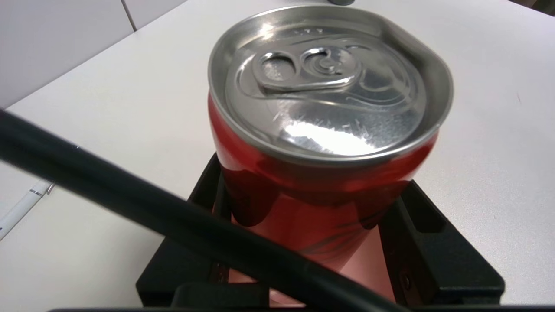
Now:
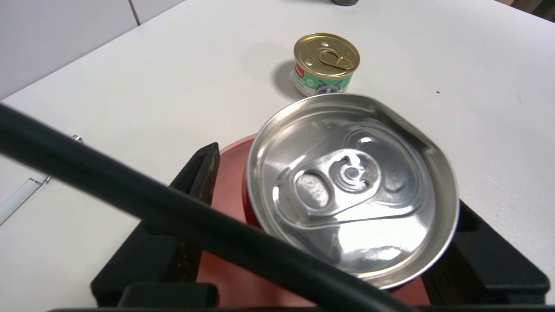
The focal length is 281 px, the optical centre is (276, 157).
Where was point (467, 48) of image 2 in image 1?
[465, 46]
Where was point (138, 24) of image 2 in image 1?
[134, 30]
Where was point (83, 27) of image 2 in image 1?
[79, 36]
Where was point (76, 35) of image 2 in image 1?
[73, 44]
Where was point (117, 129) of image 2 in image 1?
[116, 138]
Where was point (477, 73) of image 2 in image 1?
[475, 72]
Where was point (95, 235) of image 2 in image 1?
[96, 245]
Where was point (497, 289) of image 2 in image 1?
on the gripper
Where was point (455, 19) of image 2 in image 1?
[454, 16]
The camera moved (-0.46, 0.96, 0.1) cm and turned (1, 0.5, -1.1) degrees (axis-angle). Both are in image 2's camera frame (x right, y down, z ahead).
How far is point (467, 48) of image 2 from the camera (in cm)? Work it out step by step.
In image 1: (465, 46)
Lens distortion: small
With the camera's turn undone = (465, 46) rotated by (-1, -0.5, 1.1) degrees = (462, 56)
Parallax in y = 56 - 48 = 8 px, too small to triangulate
Estimated depth: about 35.6 cm
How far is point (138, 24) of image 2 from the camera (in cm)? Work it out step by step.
In image 1: (134, 30)
Lens distortion: small
With the camera's turn undone = (134, 30) rotated by (-1, -0.5, 1.1) degrees = (134, 33)
Parallax in y = 33 - 24 = 9 px, too small to triangulate
Estimated depth: about 33.8 cm
